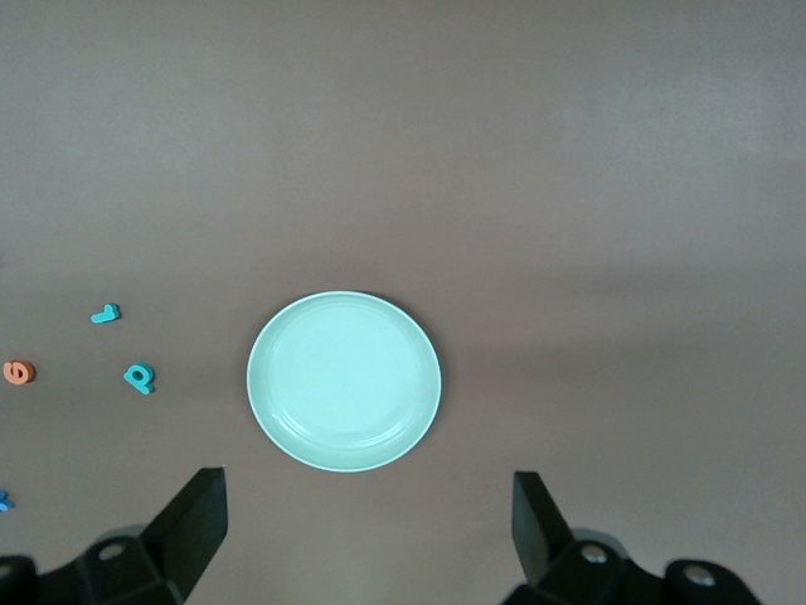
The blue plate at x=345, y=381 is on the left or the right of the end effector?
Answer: left
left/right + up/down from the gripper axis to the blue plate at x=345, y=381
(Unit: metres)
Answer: 0.050 to the left and 0.063 down
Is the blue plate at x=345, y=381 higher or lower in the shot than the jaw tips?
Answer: higher
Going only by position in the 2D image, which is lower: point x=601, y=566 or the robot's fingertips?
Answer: point x=601, y=566
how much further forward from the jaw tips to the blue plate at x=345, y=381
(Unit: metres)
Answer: 0.351
